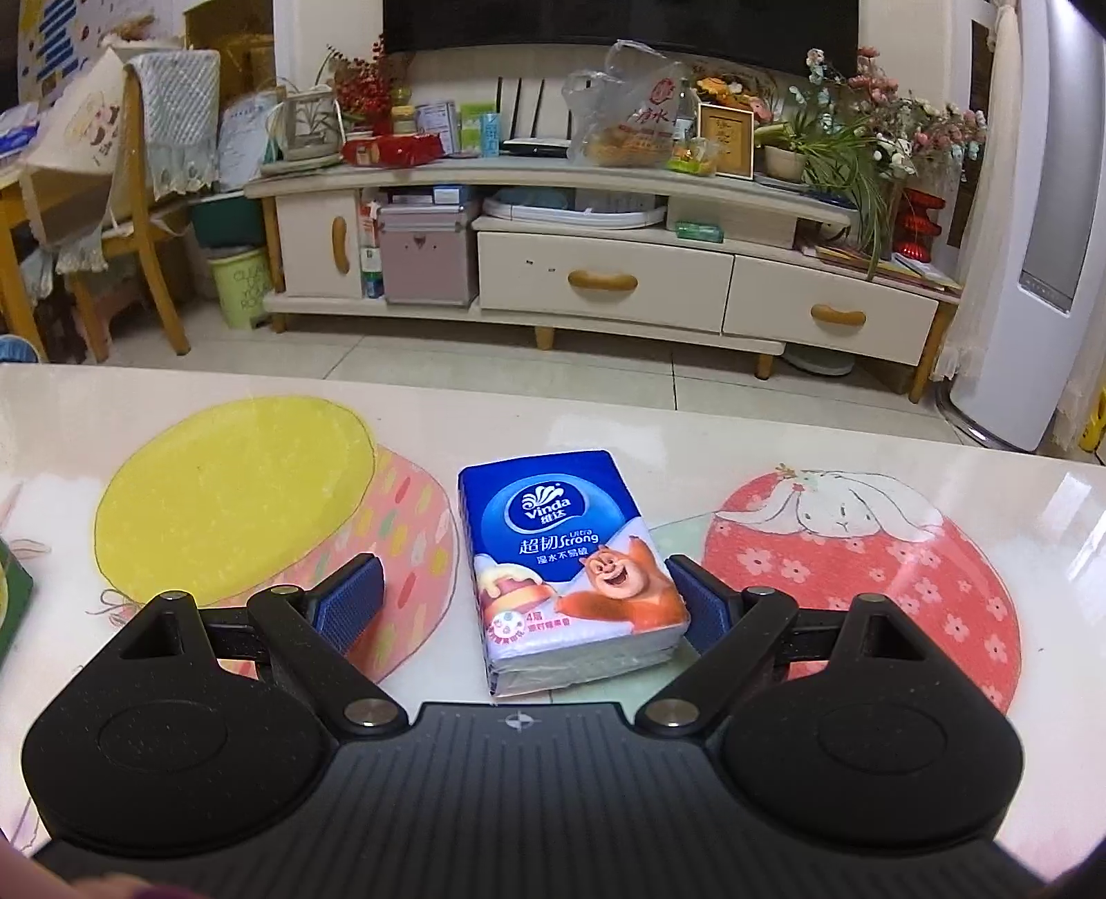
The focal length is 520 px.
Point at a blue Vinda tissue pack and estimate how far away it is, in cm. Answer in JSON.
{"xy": [578, 597], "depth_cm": 12.5}
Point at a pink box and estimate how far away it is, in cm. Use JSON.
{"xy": [428, 247], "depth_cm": 93.5}
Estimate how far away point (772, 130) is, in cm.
87.1
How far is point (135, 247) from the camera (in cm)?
89.4
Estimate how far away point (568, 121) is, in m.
1.009
